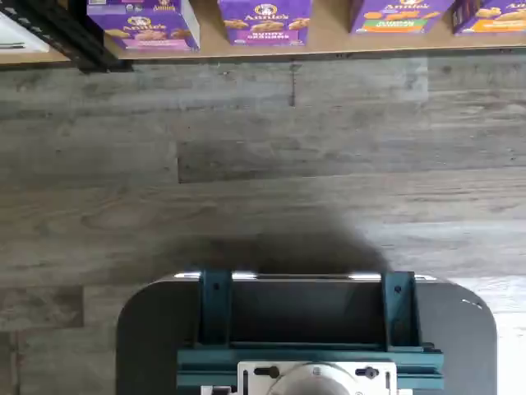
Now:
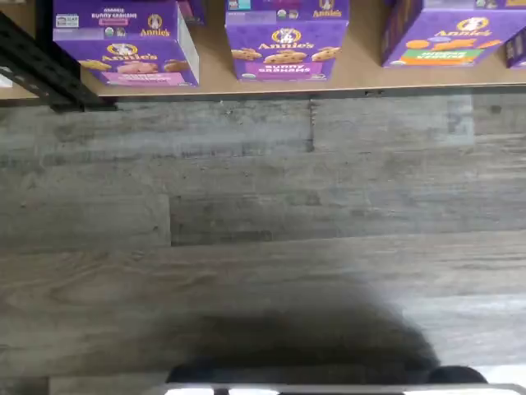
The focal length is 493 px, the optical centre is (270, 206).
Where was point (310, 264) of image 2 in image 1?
[291, 198]
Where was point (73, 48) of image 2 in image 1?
[102, 21]
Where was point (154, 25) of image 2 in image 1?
[163, 2]
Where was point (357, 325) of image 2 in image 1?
[329, 246]
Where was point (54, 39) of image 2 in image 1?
[88, 14]
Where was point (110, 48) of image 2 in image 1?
[130, 20]
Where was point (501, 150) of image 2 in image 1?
[450, 103]
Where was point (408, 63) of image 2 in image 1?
[369, 31]
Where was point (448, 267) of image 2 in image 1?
[403, 199]
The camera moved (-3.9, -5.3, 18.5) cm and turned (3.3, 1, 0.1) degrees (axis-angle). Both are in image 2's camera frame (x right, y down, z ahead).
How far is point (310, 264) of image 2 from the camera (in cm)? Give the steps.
Same point in image 1: (291, 198)
Lens distortion: small
Corrected for the turn = (291, 198) rotated by (-3.3, -1, -0.1) degrees = (282, 226)
Shift in y = 226 - 264 = -38 px
Pixels from centre = 226 - 206 = 20 px
Depth = (focal length * move down - pixels from centre * move ahead) / shift = (493 * (-5.3) - 20 * 18.5) / (-38) = (-2612.9 - 370) / (-38) = -2982.9 / (-38) = 78.5 cm
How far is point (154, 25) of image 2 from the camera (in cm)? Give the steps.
Same point in image 1: (163, 2)
Lens distortion: small
Corrected for the turn = (163, 2) rotated by (-3.3, -1, -0.1) degrees = (156, 34)
Shift in y = 34 - 25 = 9 px, too small to triangulate
Depth by eye ~ 55.2 cm
